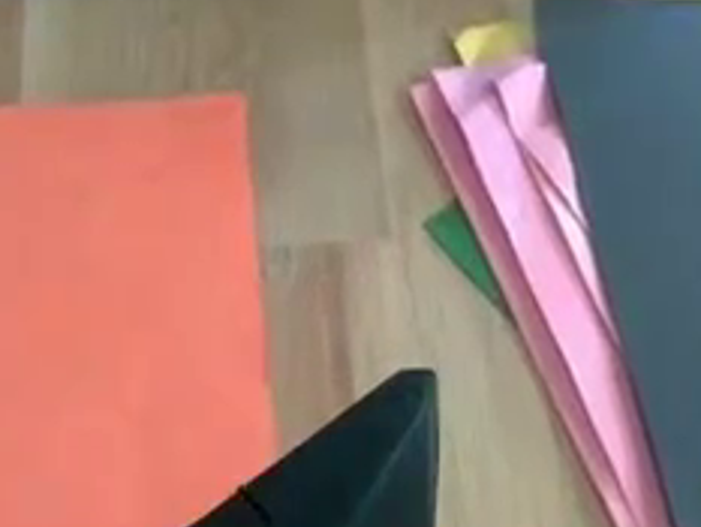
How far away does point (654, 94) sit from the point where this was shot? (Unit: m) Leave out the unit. 0.277
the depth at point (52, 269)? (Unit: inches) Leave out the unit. 9.3
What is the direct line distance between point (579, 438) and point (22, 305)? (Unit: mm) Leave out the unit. 132
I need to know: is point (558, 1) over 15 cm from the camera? Yes
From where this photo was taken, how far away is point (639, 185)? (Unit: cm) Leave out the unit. 26.2
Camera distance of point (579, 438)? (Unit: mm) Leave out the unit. 230
